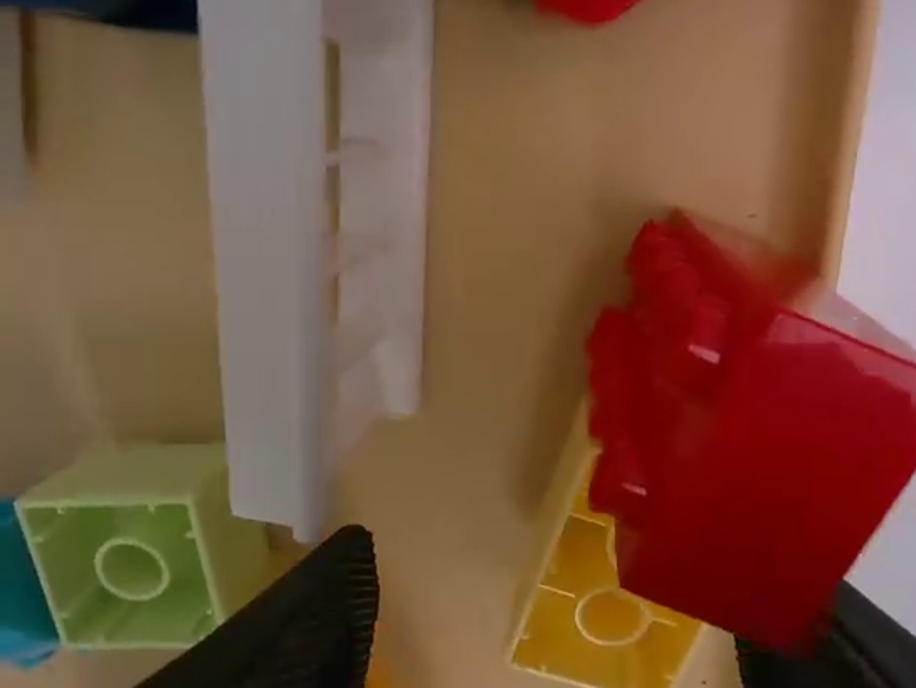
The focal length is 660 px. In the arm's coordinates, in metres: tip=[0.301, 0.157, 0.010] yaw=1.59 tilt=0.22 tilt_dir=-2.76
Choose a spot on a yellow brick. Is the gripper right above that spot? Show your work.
Yellow brick: at (610, 624)
Spot straight below the gripper: (559, 496)
Offset right in the picture ≈ 0.009 m
Offset up in the picture ≈ -0.027 m
Picture right, in the arm's axes = (cos(yaw), sin(yaw)) = (cos(1.59), sin(1.59)) = (-0.019, 1.000)
Picture up, in the arm's axes = (-sin(yaw), cos(yaw)) = (-1.000, -0.019)
Move = offset right × picture right + offset up × picture up = 0.009 × (-0.019, 1.000) + (-0.027) × (-1.000, -0.019) = (0.027, 0.010) m
Target = tip + move = (0.301, 0.157) + (0.027, 0.010) = (0.328, 0.167) m
Distance to move = √(0.027² + 0.010²) = 0.029 m
Lined up (within 0.02 m)? 0.029 ≥ 0.02, so no
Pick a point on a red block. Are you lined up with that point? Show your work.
Red block: at (787, 471)
Spot straight below the gripper: (559, 496)
Offset right in the picture ≈ 0.024 m
Offset up in the picture ≈ 0.029 m
Picture right, in the arm's axes = (cos(yaw), sin(yaw)) = (cos(1.59), sin(1.59)) = (-0.019, 1.000)
Picture up, in the arm's axes = (-sin(yaw), cos(yaw)) = (-1.000, -0.019)
Move = offset right × picture right + offset up × picture up = 0.024 × (-0.019, 1.000) + 0.029 × (-1.000, -0.019) = (-0.029, 0.023) m
Target = tip + move = (0.301, 0.157) + (-0.029, 0.023) = (0.272, 0.180) m
Distance to move = √((-0.029)² + 0.023²) = 0.037 m
Lined up (within 0.02 m)? 0.037 ≥ 0.02, so no
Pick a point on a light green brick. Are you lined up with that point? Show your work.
Light green brick: at (142, 545)
Spot straight below the gripper: (559, 496)
Offset right in the picture ≈ -0.074 m
Offset up in the picture ≈ -0.011 m
Picture right, in the arm's axes = (cos(yaw), sin(yaw)) = (cos(1.59), sin(1.59)) = (-0.019, 1.000)
Picture up, in the arm's axes = (-sin(yaw), cos(yaw)) = (-1.000, -0.019)
Move = offset right × picture right + offset up × picture up = -0.074 × (-0.019, 1.000) + (-0.011) × (-1.000, -0.019) = (0.012, -0.074) m
Target = tip + move = (0.301, 0.157) + (0.012, -0.074) = (0.313, 0.083) m
Distance to move = √(0.012² + (-0.074)²) = 0.075 m
Lined up (within 0.02 m)? 0.075 ≥ 0.02, so no
